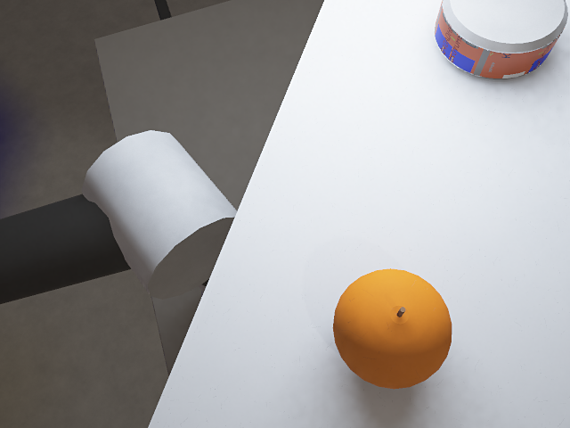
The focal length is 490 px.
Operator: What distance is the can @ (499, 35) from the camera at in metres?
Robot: 0.33
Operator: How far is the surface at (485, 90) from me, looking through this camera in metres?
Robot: 0.36
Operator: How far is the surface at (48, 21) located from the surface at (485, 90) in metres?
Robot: 2.22
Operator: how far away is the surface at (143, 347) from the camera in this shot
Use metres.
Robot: 1.51
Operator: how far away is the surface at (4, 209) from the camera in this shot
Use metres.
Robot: 1.73
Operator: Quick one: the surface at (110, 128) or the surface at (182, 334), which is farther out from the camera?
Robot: surface at (110, 128)
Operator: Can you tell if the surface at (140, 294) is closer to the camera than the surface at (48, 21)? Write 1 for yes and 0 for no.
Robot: 1
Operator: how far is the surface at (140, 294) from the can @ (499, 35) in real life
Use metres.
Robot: 1.43
